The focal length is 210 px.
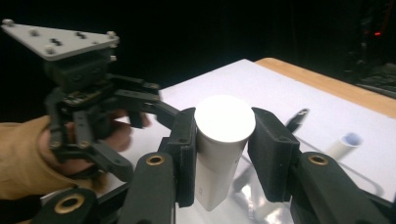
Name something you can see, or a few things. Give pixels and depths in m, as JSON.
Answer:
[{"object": "marker", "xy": [221, 141], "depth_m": 0.085}]

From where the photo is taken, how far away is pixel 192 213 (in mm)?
275

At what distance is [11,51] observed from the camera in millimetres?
607

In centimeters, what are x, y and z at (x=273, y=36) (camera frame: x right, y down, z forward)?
(51.3, -50.9, 142.7)

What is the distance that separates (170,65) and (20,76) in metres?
0.528

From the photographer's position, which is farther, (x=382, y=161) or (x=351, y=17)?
(x=351, y=17)

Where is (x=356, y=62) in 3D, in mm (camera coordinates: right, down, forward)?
(1308, -413, 1732)

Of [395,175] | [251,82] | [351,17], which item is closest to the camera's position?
[395,175]

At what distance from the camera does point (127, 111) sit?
0.799ft

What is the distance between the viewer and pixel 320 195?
53 millimetres

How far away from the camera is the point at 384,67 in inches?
70.76

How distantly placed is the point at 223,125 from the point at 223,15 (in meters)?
1.124

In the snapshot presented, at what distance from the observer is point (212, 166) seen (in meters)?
0.097

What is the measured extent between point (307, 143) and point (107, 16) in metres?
0.704

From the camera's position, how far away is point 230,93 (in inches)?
20.20

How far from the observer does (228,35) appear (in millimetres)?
1160

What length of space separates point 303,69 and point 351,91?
0.149 meters

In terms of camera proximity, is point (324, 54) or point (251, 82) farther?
point (324, 54)
